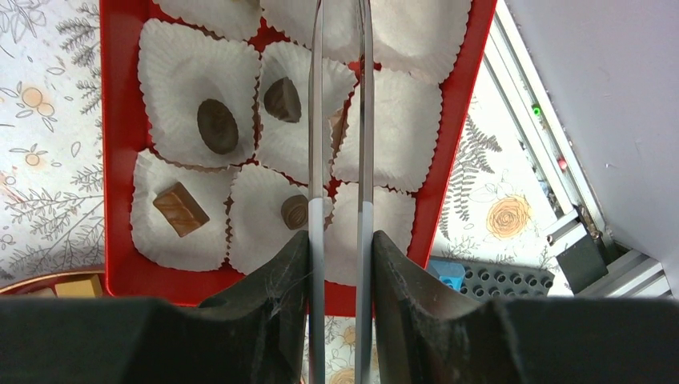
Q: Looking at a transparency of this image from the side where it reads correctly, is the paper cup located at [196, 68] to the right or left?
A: Left
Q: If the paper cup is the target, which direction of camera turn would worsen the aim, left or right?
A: Right
